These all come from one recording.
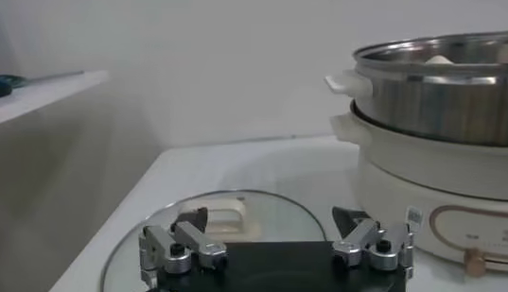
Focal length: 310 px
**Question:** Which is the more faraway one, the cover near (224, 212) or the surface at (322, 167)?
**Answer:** The farther one is the surface at (322, 167).

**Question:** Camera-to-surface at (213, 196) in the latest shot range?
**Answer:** I'd say 0.534 metres.

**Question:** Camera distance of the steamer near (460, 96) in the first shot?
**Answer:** Approximately 0.271 metres.

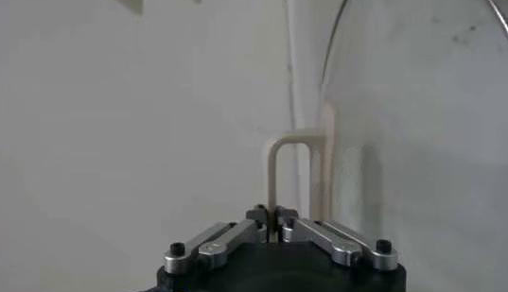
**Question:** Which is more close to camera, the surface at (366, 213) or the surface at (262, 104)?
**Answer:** That's the surface at (366, 213).

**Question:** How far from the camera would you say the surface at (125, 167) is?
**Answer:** The surface at (125, 167) sits about 0.590 metres away.

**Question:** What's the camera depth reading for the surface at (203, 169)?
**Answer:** Its depth is about 0.593 metres.

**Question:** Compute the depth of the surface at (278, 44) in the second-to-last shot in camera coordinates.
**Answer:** The depth is 0.671 metres.

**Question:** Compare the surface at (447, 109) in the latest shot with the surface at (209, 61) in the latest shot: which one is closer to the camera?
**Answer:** The surface at (447, 109) in the latest shot, it seems.

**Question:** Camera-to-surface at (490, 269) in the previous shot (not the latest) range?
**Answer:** Somewhere near 0.332 metres.

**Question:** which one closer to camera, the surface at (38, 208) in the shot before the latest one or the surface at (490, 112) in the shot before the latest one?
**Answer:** Looks like the surface at (490, 112) in the shot before the latest one.

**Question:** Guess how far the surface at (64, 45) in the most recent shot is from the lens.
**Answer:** The camera is 0.563 metres from the surface at (64, 45) in the most recent shot.

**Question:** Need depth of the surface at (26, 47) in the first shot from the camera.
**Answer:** Its depth is about 0.685 metres.

